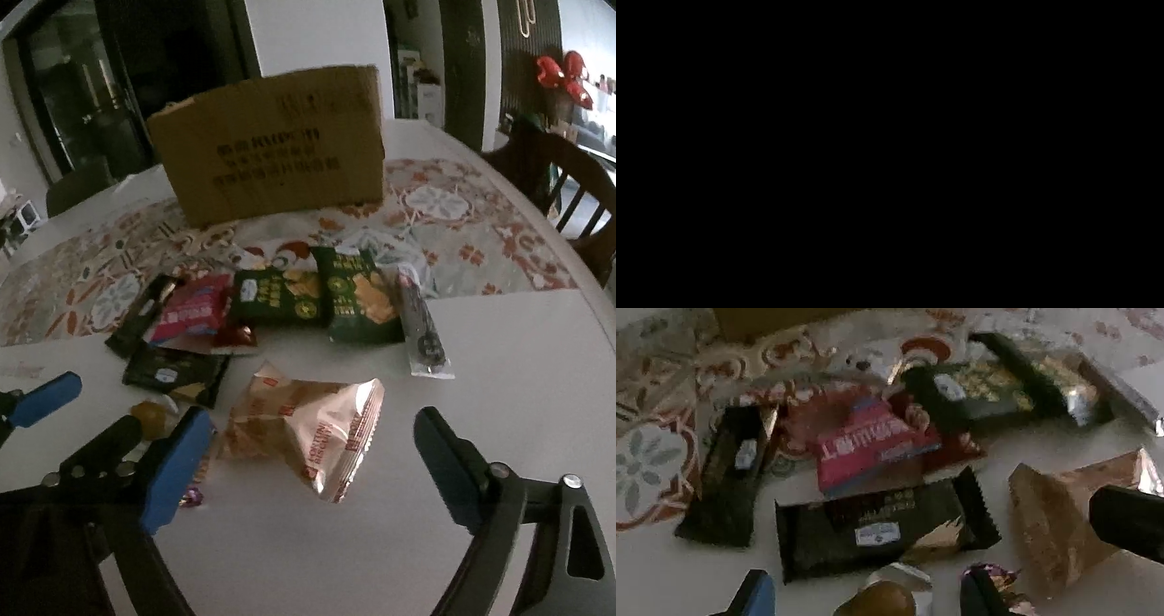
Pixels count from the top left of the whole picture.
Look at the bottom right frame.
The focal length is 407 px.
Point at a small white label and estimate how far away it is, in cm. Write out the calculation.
Location: (882, 528)
Opposite edges: (855, 537), (899, 531)
Apparent span = sqrt((899 - 855)**2 + (537 - 531)**2) = 44 px
True span ~ 1.8 cm
Distance from the camera = focal length * true span / apparent span = 407 * 1.8 / 44 = 16.7 cm
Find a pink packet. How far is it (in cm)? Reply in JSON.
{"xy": [872, 449], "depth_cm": 18.2}
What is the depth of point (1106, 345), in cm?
26.1
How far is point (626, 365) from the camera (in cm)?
30.2
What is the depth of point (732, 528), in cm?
17.9
